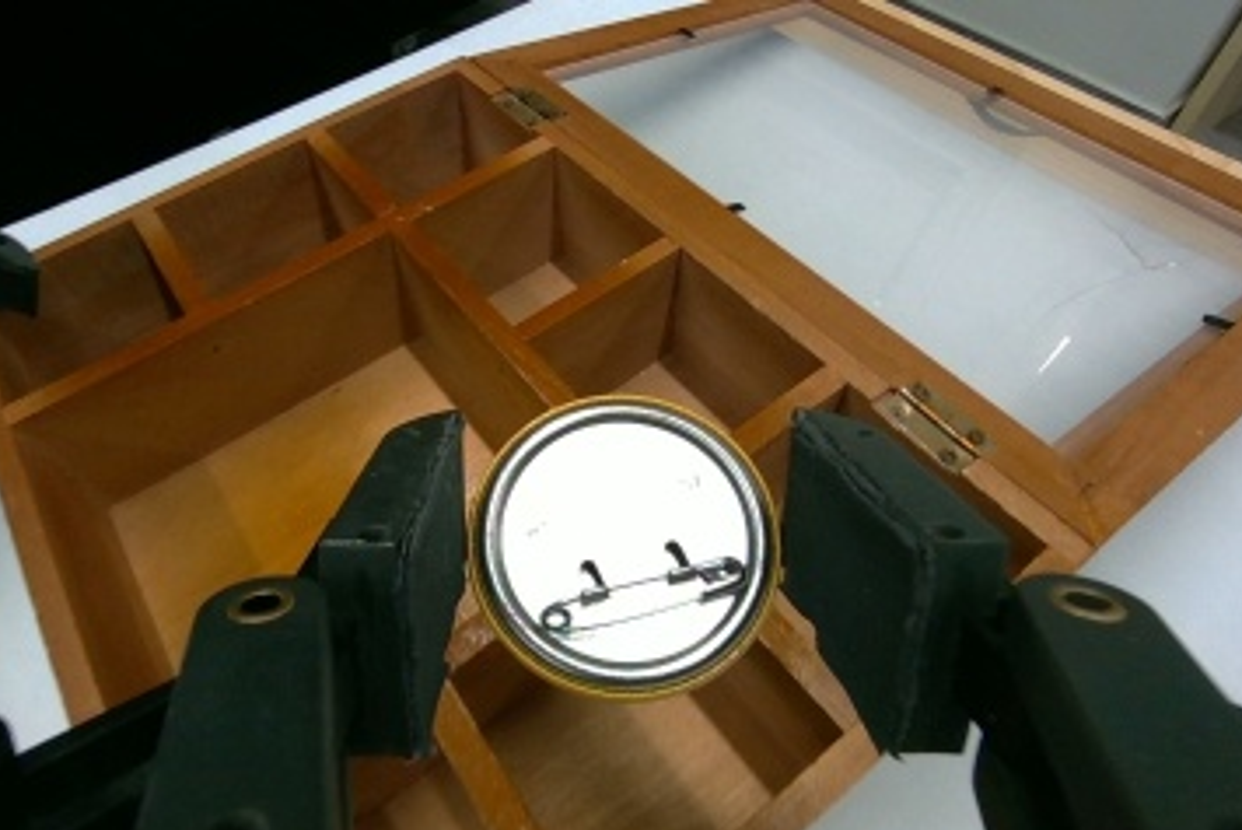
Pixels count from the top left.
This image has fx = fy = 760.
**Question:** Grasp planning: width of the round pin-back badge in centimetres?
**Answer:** To fit around the round pin-back badge, the fingers should spread 3.5 cm.

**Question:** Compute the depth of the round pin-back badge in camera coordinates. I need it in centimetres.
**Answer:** As far as I can tell, the round pin-back badge is 9.0 cm from the camera.

